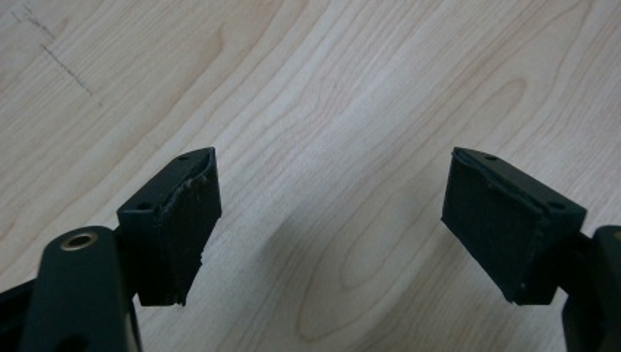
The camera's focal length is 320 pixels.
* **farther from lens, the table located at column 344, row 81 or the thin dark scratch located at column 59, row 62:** the thin dark scratch
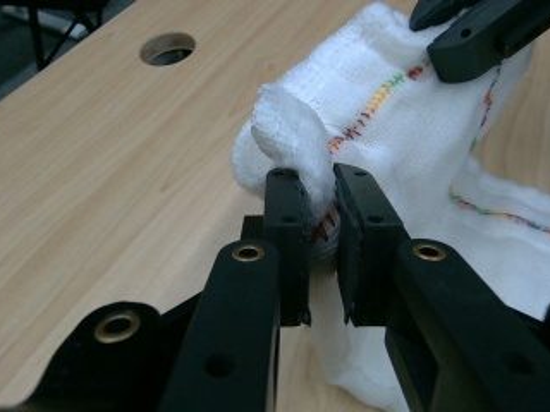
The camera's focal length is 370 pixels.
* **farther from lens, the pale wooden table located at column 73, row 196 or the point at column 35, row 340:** the pale wooden table located at column 73, row 196
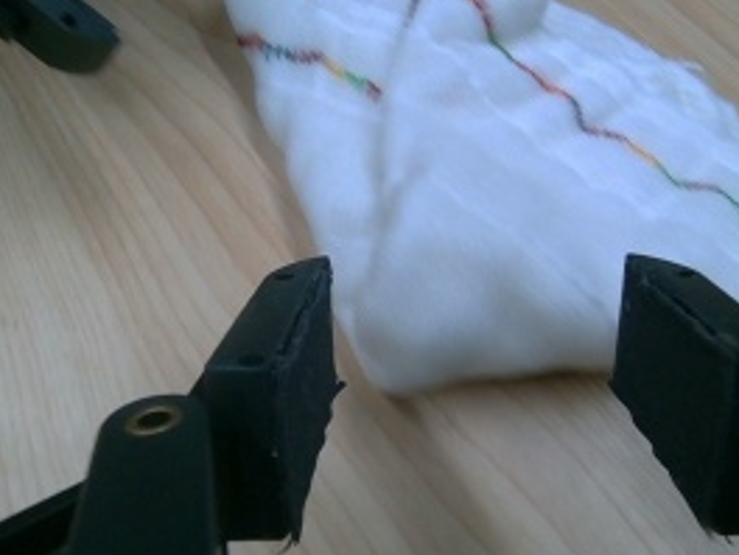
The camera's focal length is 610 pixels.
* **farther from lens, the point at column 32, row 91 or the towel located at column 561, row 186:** the point at column 32, row 91
